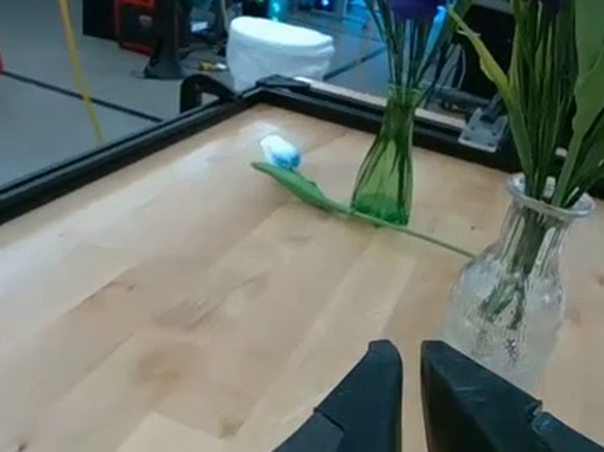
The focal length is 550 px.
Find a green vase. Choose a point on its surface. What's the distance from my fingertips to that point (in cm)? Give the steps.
Where the fingertips would meet: at (408, 374), depth ≈ 11.0 cm
Green vase: at (383, 179), depth ≈ 51.5 cm
Ahead = object depth − fingertip depth = 51.5 − 11.0 = 40.5 cm
Right of the fingertips ≈ 1.5 cm
Down from the fingertips ≈ -11.2 cm
Total distance = √(ahead² + right² + down²) = √(40.5² + 1.5² + (-11.2)²) = 42.0 cm
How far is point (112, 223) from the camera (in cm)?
44.8
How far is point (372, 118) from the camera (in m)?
0.753
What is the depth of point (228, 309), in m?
0.383
